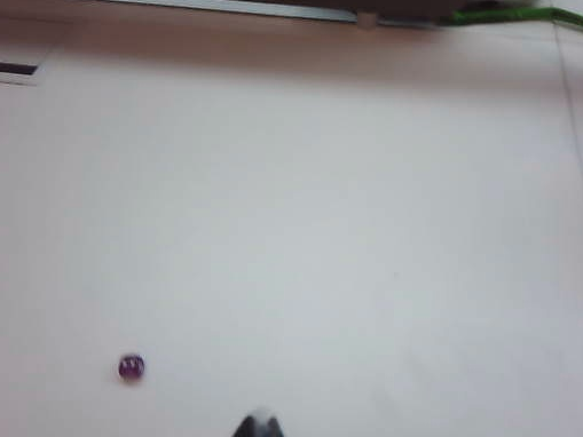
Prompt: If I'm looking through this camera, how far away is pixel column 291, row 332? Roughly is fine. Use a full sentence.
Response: Pixel column 291, row 332 lies at roughly 35 cm from the camera.

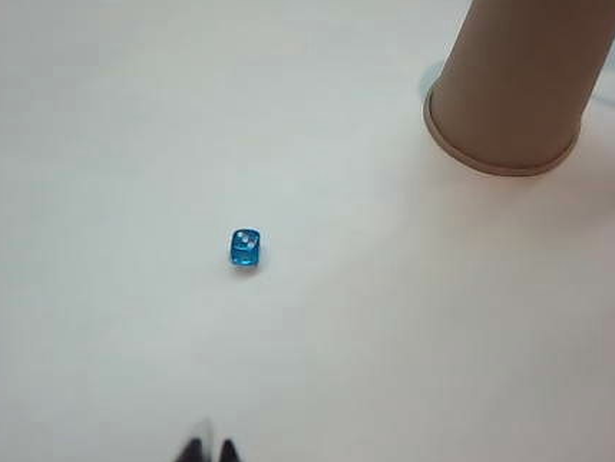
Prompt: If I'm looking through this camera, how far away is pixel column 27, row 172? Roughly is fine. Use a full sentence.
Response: Pixel column 27, row 172 lies at roughly 29 cm from the camera.

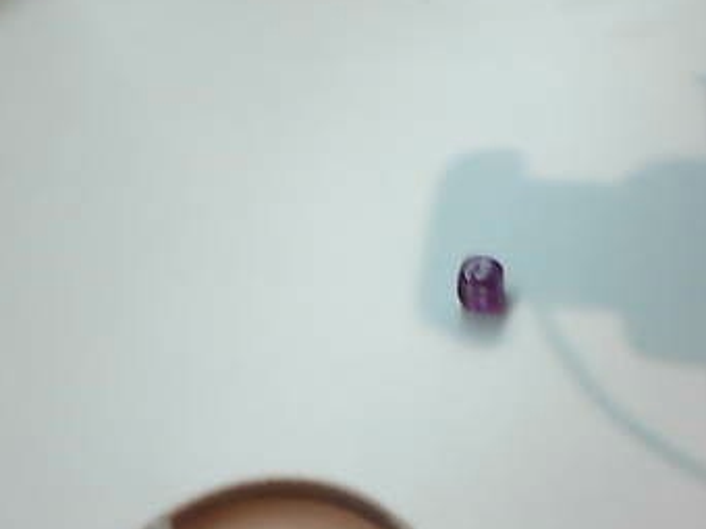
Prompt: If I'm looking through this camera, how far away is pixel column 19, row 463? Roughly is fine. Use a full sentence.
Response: Pixel column 19, row 463 lies at roughly 26 cm from the camera.

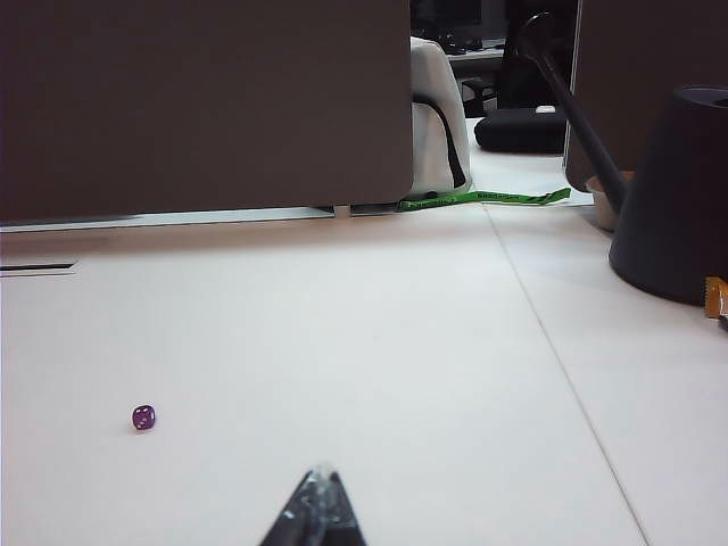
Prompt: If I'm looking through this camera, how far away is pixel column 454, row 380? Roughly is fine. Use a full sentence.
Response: Pixel column 454, row 380 lies at roughly 39 cm from the camera.

